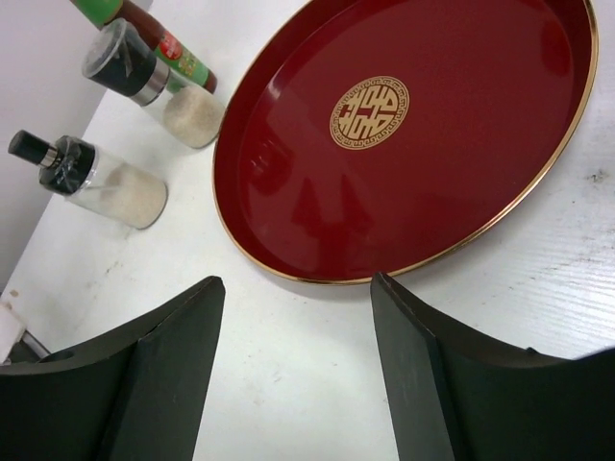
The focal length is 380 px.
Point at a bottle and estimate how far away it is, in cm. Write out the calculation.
Position in the image: (80, 172)
Opposite edges: (73, 203), (100, 148)
Size in pixels = sqrt((100 - 73)^2 + (203 - 148)^2) = 61 px
Actual size ≈ 6.1 cm
Distance from the camera = focal length * actual size / size in pixels = 380 * 6.1 / 61 = 38.0 cm
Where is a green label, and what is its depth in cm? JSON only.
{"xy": [171, 52], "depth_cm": 41.2}
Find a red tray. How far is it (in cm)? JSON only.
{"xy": [391, 125], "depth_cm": 29.1}
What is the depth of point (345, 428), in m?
0.23
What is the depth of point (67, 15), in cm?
66.1
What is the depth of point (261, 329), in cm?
29.4
